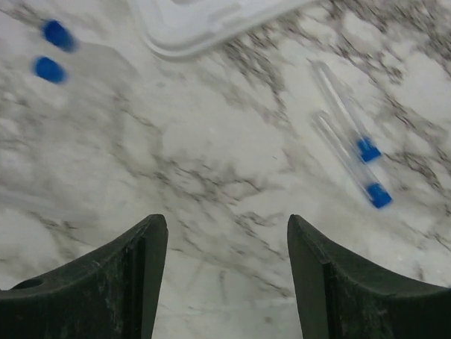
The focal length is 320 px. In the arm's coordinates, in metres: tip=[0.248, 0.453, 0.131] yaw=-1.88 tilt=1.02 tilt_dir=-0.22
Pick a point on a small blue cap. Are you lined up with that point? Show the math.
Small blue cap: pixel (379, 196)
Going straight down, the gripper lands at: (251, 224)
Error right in the picture ≈ 0.094 m
Error up in the picture ≈ 0.019 m
Picture right, in the arm's axes = (cos(yaw), sin(yaw)) = (cos(-1.88), sin(-1.88)) = (-0.304, -0.953)
Picture up, in the arm's axes = (-sin(yaw), cos(yaw)) = (0.953, -0.304)
Move = error right · picture right + error up · picture up = 0.094 · (-0.304, -0.953) + 0.019 · (0.953, -0.304) = (-0.010, -0.095) m
New position = tip + move = (0.248, 0.453) + (-0.010, -0.095) = (0.238, 0.358) m
Distance to move = √((-0.010)² + (-0.095)²) = 0.096 m
Lined up (within 0.02 m)? 0.096 ≥ 0.02, so no
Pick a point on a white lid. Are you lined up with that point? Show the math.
White lid: pixel (185, 25)
Going straight down, the gripper lands at: (251, 224)
Error right in the picture ≈ -0.045 m
Error up in the picture ≈ 0.156 m
Picture right, in the arm's axes = (cos(yaw), sin(yaw)) = (cos(-1.88), sin(-1.88)) = (-0.304, -0.953)
Picture up, in the arm's axes = (-sin(yaw), cos(yaw)) = (0.953, -0.304)
Move = error right · picture right + error up · picture up = -0.045 · (-0.304, -0.953) + 0.156 · (0.953, -0.304) = (0.162, -0.005) m
New position = tip + move = (0.248, 0.453) + (0.162, -0.005) = (0.410, 0.448) m
Distance to move = √(0.162² + (-0.005)²) = 0.162 m
Lined up (within 0.02 m)? 0.162 ≥ 0.02, so no
